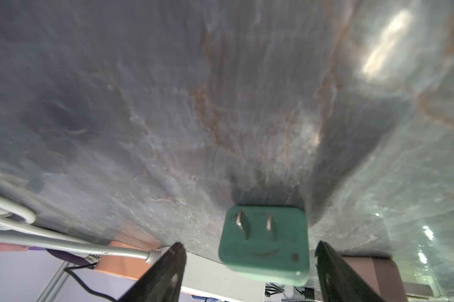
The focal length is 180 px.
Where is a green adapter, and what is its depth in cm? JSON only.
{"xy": [264, 244], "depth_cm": 8.0}
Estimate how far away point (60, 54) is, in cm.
4.9
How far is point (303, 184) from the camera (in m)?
0.075
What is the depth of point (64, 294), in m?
0.616
